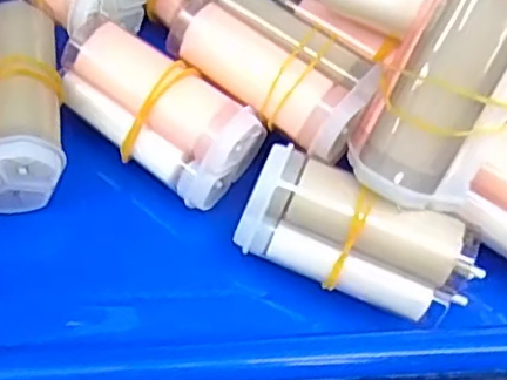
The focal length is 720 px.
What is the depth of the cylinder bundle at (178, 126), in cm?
22.8
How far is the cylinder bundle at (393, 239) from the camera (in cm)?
21.4
